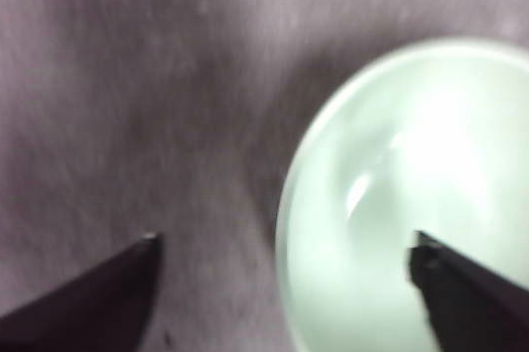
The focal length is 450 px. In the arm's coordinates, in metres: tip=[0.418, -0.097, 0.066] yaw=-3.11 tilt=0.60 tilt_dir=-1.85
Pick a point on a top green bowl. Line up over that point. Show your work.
Top green bowl: at (462, 141)
Going straight down, the gripper lands at: (287, 247)
Error right in the image ≈ 0.080 m
Error up in the image ≈ 0.043 m
Image right, in the arm's axes = (cos(yaw), sin(yaw)) = (cos(-3.11), sin(-3.11)) = (-1.000, -0.032)
Image up, in the arm's axes = (-sin(yaw), cos(yaw)) = (0.032, -1.000)
Move = error right × image right + error up × image up = 0.080 × (-1.000, -0.032) + 0.043 × (0.032, -1.000) = (-0.079, -0.046) m
Goal = tip + move = (0.418, -0.097) + (-0.079, -0.046) = (0.339, -0.143) m
Length of the move = √((-0.079)² + (-0.046)²) = 0.091 m
Lined up already (within 0.02 m)? 0.091 ≥ 0.02, so no
